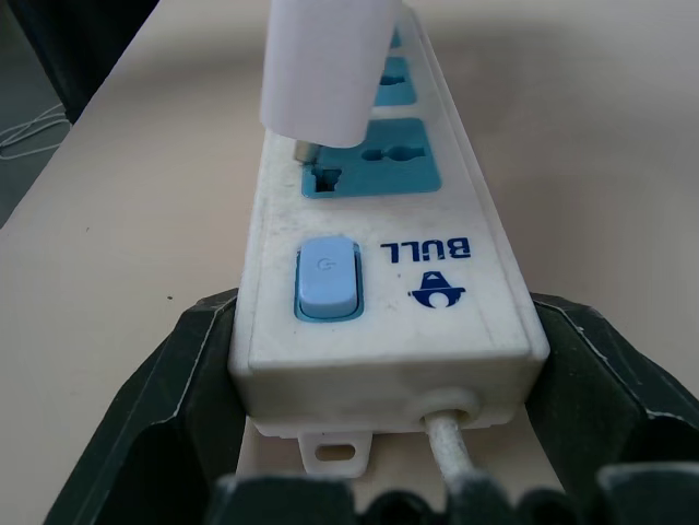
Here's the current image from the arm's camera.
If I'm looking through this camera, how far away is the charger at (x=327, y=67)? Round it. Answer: 0.08 m
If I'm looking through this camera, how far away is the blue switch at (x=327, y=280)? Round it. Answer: 0.08 m
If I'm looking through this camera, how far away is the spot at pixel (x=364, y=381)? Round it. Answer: 0.07 m
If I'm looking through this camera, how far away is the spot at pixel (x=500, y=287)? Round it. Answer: 0.08 m
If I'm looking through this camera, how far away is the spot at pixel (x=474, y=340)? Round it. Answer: 0.07 m
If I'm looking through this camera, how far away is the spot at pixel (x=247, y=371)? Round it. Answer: 0.07 m
